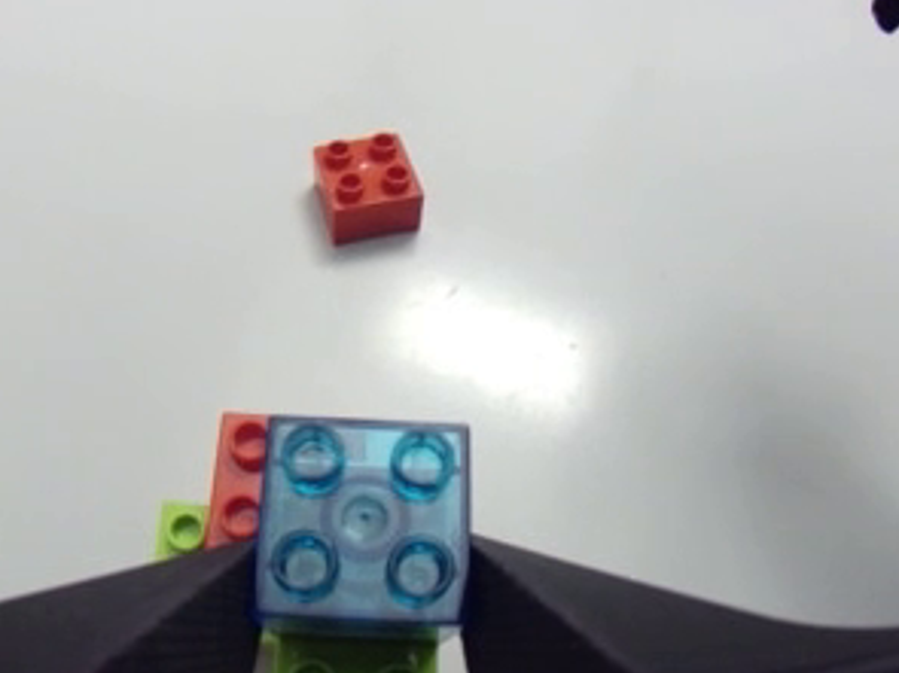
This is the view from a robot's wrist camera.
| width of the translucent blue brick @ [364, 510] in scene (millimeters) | 30 |
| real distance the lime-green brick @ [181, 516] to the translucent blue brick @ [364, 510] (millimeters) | 69 |
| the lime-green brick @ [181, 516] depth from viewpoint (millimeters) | 152 |
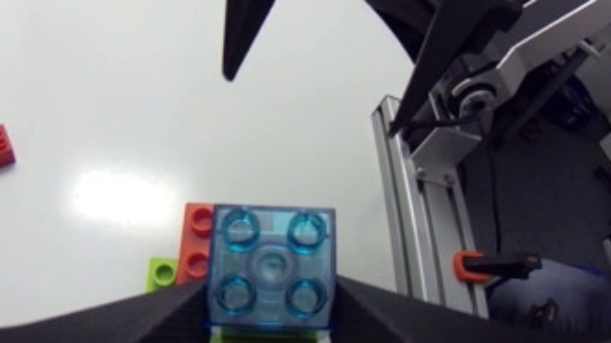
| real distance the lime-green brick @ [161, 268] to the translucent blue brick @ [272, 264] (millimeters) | 64 |
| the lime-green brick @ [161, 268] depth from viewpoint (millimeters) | 146 |
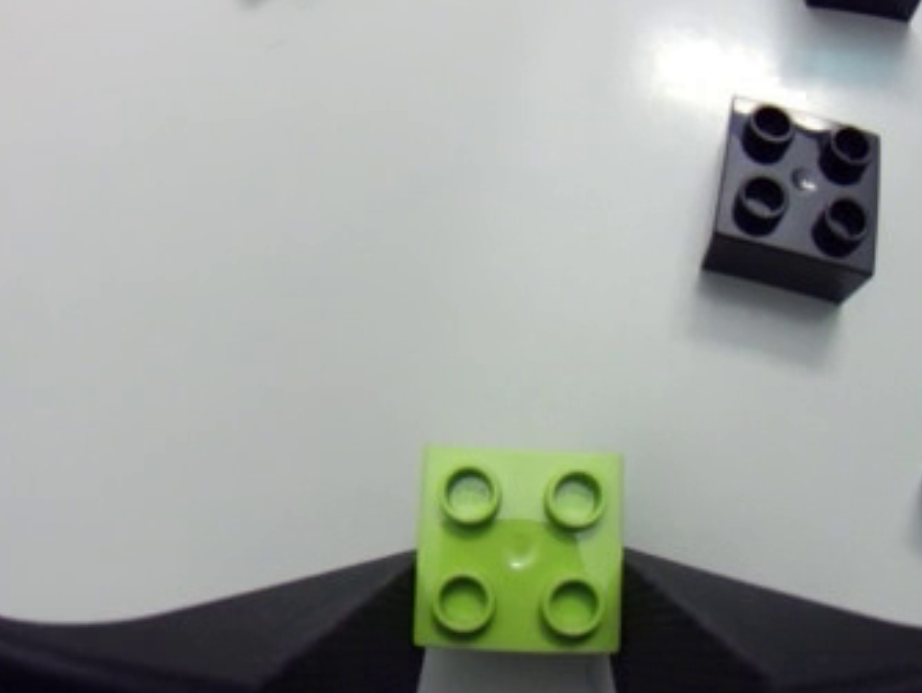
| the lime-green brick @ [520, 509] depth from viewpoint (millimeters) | 94 |
